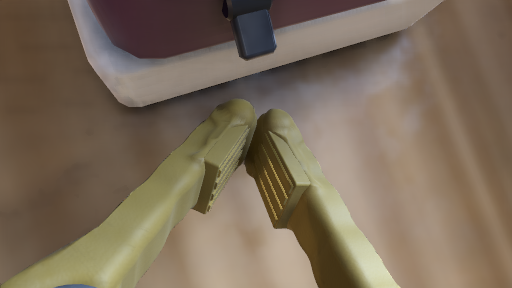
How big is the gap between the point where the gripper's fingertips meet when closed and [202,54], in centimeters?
4.2

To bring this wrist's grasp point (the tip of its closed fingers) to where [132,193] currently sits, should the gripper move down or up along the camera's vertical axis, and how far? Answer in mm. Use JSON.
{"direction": "down", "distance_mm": 17}

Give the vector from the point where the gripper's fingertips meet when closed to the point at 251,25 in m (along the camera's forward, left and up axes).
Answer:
(-0.026, -0.001, 0.035)

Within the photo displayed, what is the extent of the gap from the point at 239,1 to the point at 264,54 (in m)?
0.02

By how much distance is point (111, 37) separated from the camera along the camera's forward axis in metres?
0.12

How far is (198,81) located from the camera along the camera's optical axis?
177mm

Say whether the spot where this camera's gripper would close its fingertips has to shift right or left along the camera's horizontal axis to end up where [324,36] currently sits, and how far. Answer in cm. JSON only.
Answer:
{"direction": "right", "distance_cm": 4.0}

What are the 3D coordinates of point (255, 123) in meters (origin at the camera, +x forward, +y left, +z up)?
(0.122, 0.000, 0.008)

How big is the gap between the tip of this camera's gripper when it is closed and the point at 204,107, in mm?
76

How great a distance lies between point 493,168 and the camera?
0.24m

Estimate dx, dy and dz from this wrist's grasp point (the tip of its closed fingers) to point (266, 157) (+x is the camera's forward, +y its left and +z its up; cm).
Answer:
(-1.8, -0.6, -1.0)

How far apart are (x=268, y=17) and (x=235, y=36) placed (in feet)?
0.04

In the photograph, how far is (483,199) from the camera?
234mm

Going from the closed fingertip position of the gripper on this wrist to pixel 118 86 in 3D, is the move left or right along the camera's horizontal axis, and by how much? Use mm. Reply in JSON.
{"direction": "left", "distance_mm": 60}

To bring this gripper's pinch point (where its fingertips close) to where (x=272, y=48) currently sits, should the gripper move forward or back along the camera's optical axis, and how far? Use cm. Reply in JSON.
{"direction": "back", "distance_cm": 2.2}

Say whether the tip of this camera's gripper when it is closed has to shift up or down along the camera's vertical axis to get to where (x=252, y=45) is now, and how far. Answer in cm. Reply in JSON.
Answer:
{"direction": "up", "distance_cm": 2.9}

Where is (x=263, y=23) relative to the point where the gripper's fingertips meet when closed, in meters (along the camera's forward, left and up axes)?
(-0.025, -0.005, 0.036)

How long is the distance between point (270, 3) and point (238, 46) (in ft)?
0.06

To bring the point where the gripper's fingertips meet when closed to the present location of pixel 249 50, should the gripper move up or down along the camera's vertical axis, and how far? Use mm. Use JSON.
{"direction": "up", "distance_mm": 27}

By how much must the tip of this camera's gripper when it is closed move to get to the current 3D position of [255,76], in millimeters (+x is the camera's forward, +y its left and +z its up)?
(77, -2, 39)
